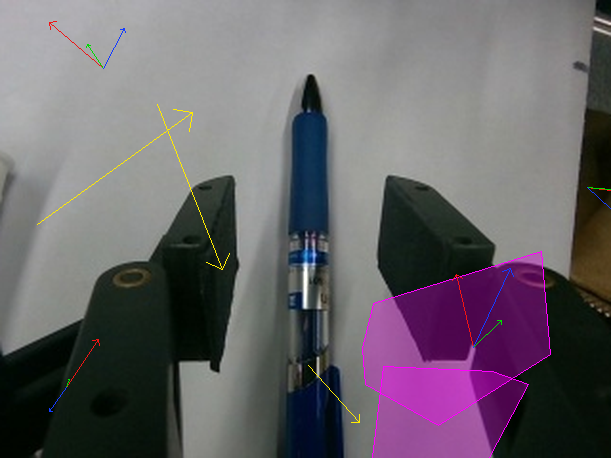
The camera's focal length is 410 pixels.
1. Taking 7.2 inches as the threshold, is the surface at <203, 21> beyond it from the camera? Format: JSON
{"value": false}
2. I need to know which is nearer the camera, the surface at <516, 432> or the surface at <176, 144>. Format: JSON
{"value": "surface at <516, 432>"}
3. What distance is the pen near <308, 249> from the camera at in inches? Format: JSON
{"value_in": 5}
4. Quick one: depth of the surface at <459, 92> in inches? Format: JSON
{"value_in": 6}
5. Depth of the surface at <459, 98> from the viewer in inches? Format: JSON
{"value_in": 6}
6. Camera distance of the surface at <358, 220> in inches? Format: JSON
{"value_in": 5}
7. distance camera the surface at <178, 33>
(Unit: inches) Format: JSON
{"value_in": 6}
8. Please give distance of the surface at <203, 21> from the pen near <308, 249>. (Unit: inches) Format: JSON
{"value_in": 4}
